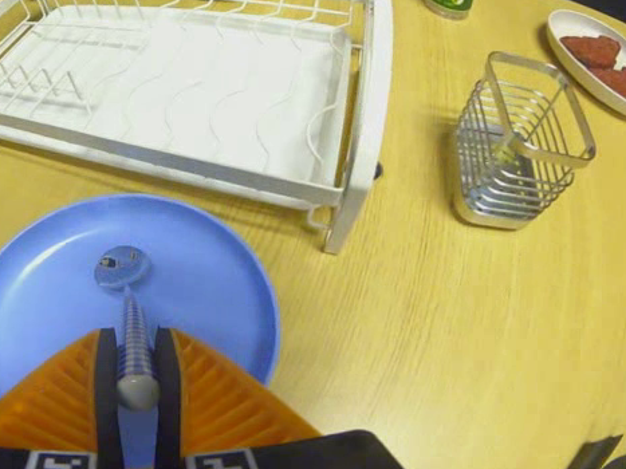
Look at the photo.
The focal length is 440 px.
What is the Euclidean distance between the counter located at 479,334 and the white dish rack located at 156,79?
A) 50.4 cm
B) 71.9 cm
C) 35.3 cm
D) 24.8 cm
C
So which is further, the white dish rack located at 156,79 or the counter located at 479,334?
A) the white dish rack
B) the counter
A
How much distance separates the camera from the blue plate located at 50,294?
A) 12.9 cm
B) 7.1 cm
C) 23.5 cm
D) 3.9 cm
C
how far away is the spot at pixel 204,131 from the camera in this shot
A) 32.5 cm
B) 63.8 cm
A
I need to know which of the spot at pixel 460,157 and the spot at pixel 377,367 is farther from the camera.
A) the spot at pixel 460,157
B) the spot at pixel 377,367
A
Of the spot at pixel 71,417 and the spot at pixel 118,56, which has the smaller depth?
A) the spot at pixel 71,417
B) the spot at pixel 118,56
A
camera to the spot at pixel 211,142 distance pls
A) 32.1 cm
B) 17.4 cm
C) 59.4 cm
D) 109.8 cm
A
